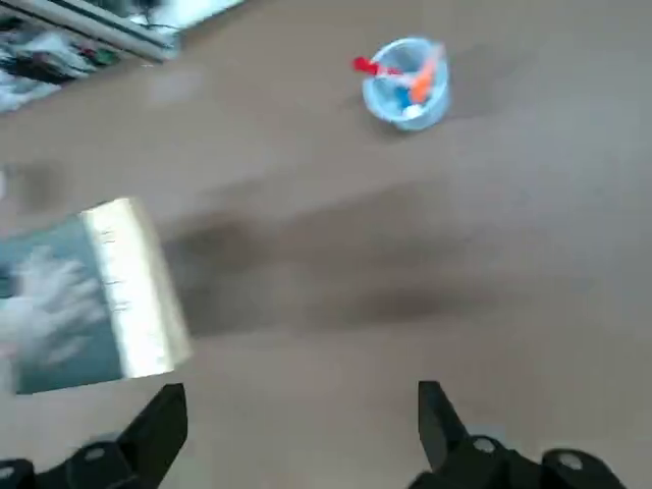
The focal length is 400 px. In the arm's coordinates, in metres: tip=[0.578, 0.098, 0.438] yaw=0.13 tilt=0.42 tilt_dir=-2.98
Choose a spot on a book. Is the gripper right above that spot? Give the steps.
Book: pixel (92, 311)
Where the gripper would land: (448, 246)
Offset right in the image ≈ -0.314 m
Offset up in the image ≈ -0.042 m
Image right, in the arm's axes = (cos(yaw), sin(yaw)) = (cos(0.13), sin(0.13)) = (0.992, 0.130)
Image up, in the arm's axes = (-sin(yaw), cos(yaw)) = (-0.130, 0.992)
Move = offset right × image right + offset up × image up = -0.314 × (0.992, 0.130) + (-0.042) × (-0.130, 0.992) = (-0.306, -0.082) m
New position = tip + move = (0.578, 0.098) + (-0.306, -0.082) = (0.272, 0.016) m
Distance to move = √((-0.306)² + (-0.082)²) = 0.317 m
Lined up (within 0.02 m)? 0.317 ≥ 0.02, so no
